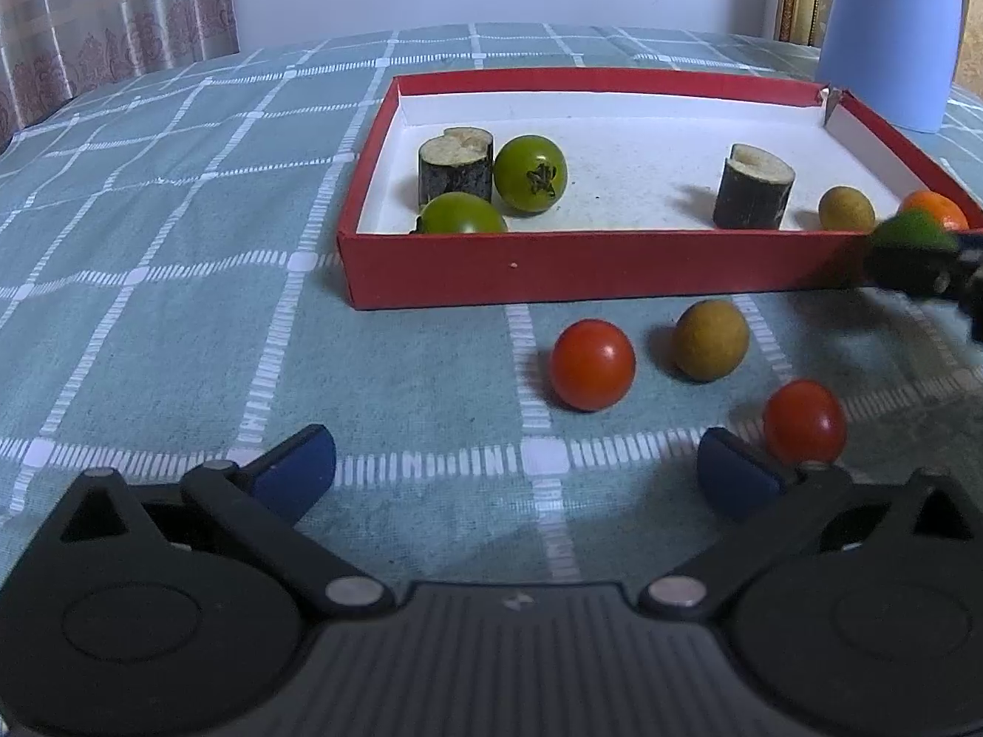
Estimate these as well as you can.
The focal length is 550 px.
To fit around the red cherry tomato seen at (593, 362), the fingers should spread 2.6cm.
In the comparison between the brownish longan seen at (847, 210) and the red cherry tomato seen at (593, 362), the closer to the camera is the red cherry tomato.
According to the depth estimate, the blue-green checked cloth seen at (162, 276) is 21.8cm from the camera.
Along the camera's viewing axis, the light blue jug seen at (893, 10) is 36.5cm out.
